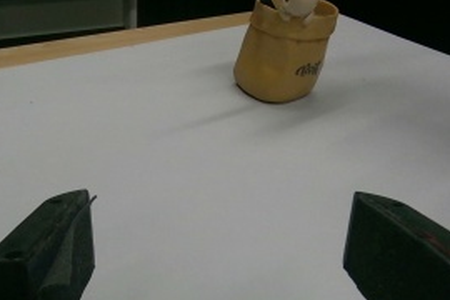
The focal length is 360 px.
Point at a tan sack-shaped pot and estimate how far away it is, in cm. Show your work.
Pixel: (282, 50)
Edge pixels: (245, 35), (322, 60)
Span in the image = √((322 − 245)² + (60 − 35)²) = 81 px
True span ≈ 7.5 cm
Distance = focal length × true span ÷ span in the image = 360 × 7.5 ÷ 81 = 33.3 cm
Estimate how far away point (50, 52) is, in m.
0.43
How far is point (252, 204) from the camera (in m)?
0.24
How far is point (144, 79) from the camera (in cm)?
35.9
